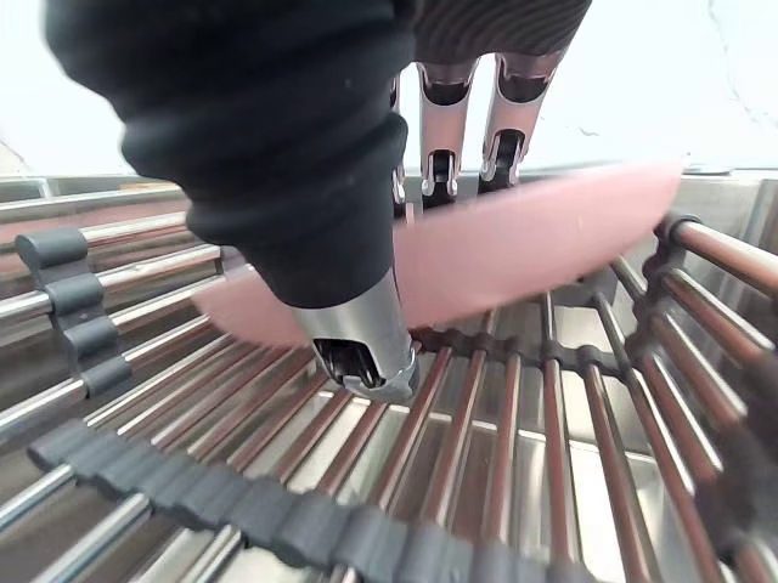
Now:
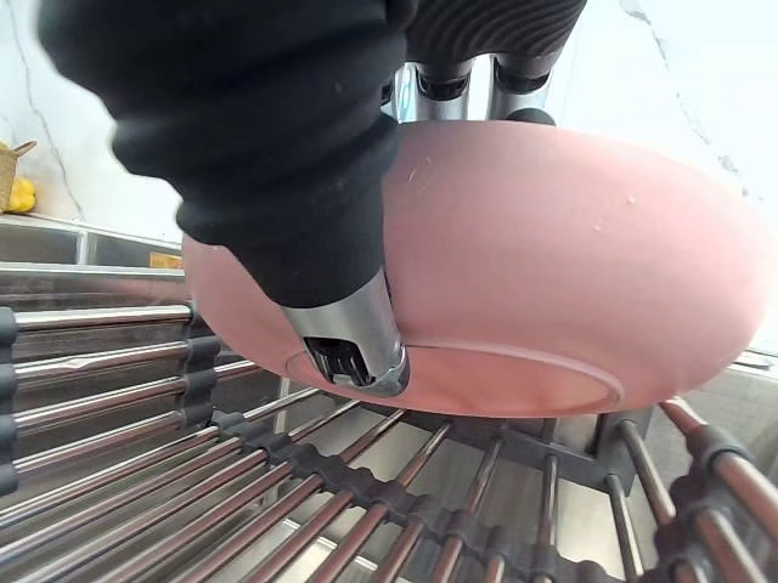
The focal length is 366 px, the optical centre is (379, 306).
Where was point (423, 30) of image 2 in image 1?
on the gripper
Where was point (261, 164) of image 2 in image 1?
on the gripper
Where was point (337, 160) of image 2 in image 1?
on the gripper
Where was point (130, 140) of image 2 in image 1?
on the gripper
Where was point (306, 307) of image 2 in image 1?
on the gripper
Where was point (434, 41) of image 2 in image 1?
on the gripper
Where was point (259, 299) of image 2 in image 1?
hidden
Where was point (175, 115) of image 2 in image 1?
on the gripper
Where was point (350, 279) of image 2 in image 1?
on the gripper
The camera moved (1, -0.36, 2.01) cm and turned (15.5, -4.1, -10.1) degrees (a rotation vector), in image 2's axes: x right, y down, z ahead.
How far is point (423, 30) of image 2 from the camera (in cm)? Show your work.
Match in image 1: it moves with the camera, so can't triangulate
Depth: about 7.1 cm
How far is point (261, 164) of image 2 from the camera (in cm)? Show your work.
Match in image 1: it moves with the camera, so can't triangulate
Depth: about 4.6 cm
